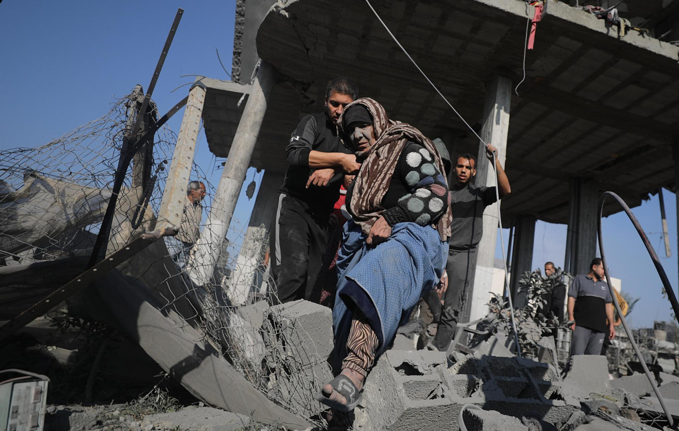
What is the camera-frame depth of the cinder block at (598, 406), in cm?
299.0
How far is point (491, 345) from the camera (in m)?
3.516
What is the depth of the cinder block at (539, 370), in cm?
289.1
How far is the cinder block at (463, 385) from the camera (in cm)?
245.5
